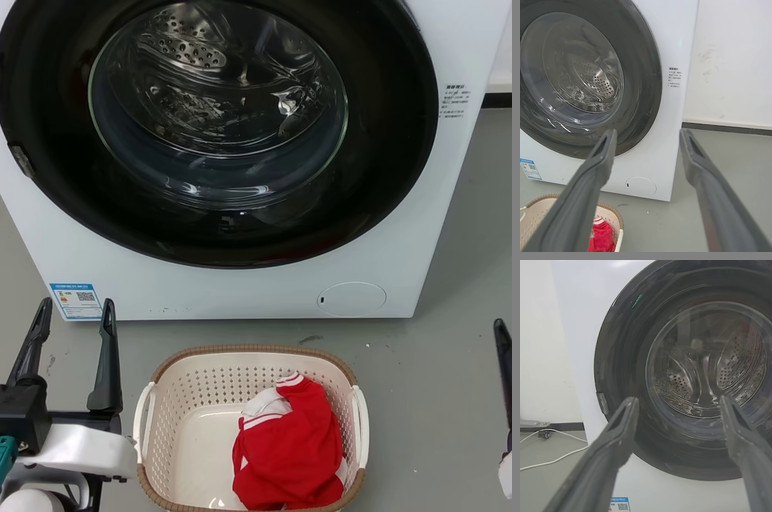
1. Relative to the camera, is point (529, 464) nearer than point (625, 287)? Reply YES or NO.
NO
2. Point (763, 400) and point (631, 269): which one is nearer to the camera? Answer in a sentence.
Between point (763, 400) and point (631, 269), the lens is nearest to point (631, 269).
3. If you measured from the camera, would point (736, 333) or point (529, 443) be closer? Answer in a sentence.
Weighing point (736, 333) against point (529, 443) for camera distance, the nearer is point (736, 333).
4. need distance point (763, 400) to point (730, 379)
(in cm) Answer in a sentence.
A straight line from point (763, 400) to point (730, 379) would be 9.5 centimetres long.
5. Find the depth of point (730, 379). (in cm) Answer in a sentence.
The distance between the camera and point (730, 379) comes out to 47.5 centimetres.
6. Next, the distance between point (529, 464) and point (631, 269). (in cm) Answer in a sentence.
Taking depth into account, point (529, 464) and point (631, 269) are 97.5 centimetres apart.
